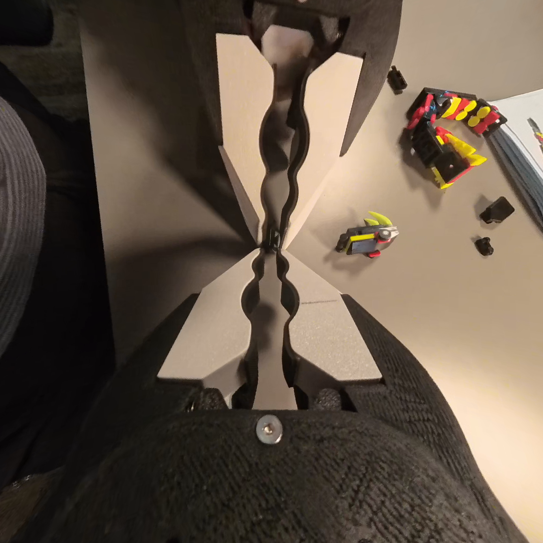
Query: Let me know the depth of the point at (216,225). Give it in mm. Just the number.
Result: 156
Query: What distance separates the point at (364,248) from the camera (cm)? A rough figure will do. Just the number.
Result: 15
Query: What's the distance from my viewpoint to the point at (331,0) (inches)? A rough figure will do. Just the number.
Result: 4
